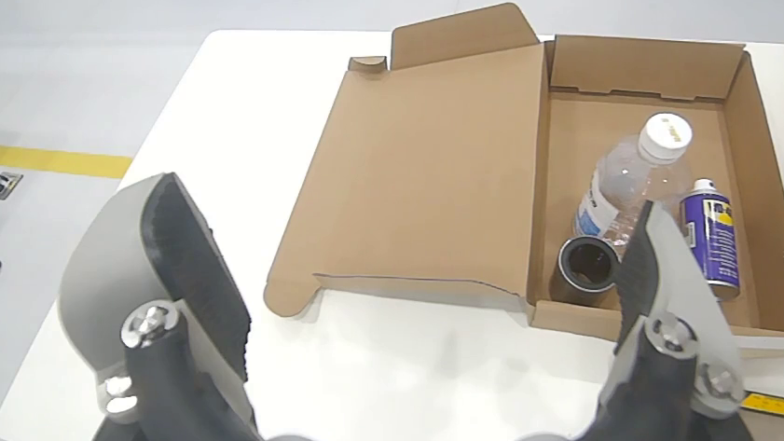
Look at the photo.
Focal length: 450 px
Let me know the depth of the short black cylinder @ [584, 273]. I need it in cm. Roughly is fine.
approx. 38cm
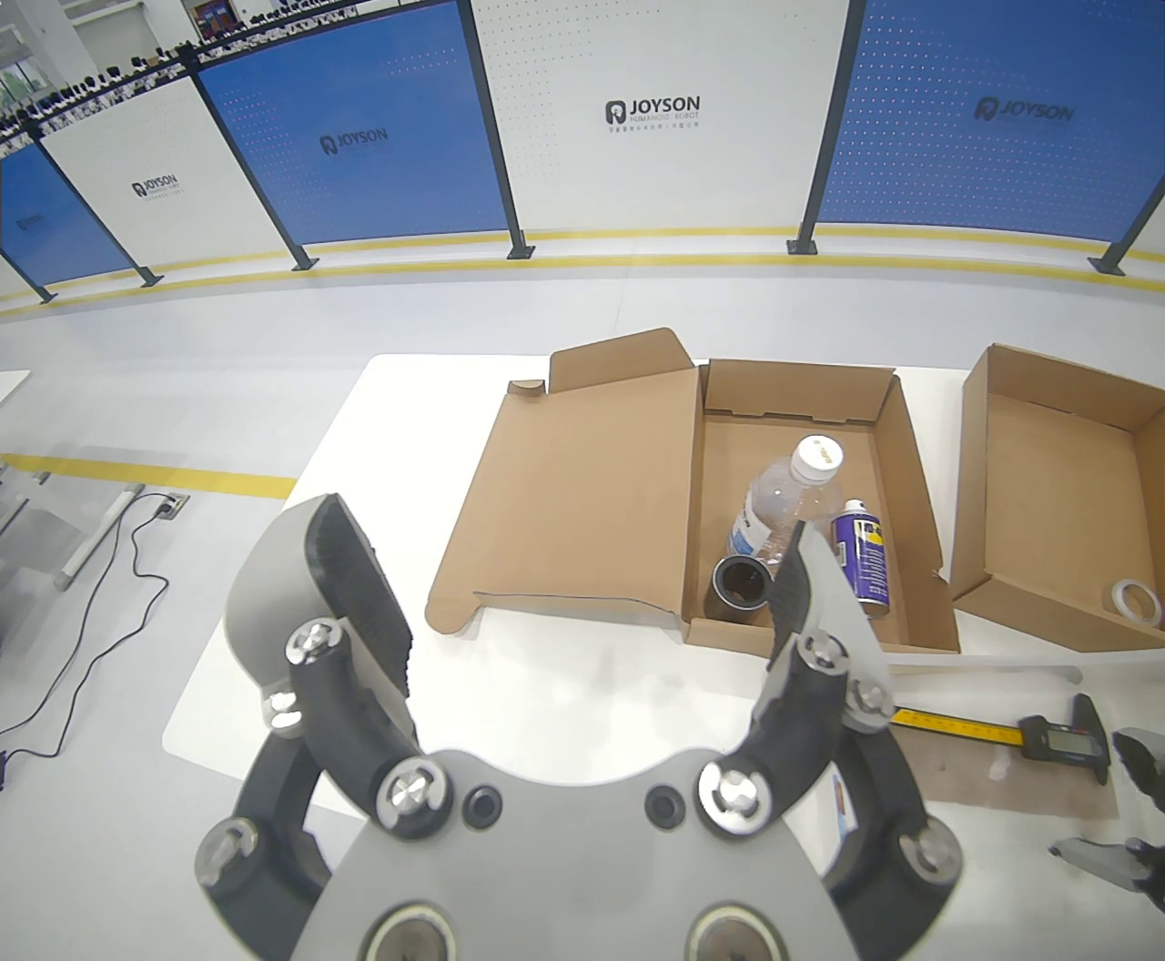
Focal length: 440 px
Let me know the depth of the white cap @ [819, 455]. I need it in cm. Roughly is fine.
approx. 29cm
